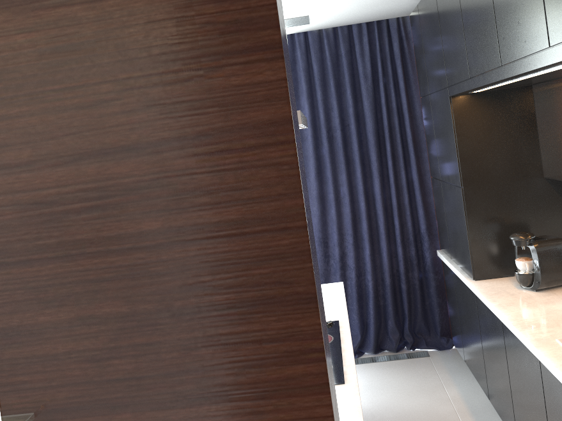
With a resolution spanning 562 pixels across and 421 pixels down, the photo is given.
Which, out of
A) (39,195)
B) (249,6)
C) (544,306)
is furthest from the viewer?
(544,306)

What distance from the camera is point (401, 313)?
4.54 meters

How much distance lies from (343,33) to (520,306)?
2.37 metres

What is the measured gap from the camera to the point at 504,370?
3.04m

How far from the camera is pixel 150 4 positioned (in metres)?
0.43

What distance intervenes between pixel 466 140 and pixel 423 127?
3.31ft

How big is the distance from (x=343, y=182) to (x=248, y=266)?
3957 mm

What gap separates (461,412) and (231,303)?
134 inches

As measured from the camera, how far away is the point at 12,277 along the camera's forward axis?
0.47 m

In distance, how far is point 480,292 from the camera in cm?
318

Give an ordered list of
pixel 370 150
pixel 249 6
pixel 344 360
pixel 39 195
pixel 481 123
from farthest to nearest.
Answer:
pixel 370 150, pixel 481 123, pixel 344 360, pixel 39 195, pixel 249 6

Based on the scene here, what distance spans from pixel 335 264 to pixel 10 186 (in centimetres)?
408

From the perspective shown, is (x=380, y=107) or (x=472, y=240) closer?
(x=472, y=240)

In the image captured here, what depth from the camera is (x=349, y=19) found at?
399cm

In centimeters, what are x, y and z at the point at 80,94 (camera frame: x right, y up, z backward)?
(-16, 9, -45)

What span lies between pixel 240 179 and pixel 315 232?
401 centimetres

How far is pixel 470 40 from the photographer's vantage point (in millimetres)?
2665

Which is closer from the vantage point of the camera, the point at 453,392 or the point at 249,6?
the point at 249,6

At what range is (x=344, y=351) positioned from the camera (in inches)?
104

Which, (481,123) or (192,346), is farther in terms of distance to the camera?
(481,123)

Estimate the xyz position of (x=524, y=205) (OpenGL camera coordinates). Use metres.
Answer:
(1.43, 0.03, -3.34)

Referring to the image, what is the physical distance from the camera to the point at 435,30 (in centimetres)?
336

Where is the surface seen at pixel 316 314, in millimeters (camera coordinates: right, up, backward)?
(28, -82, -457)
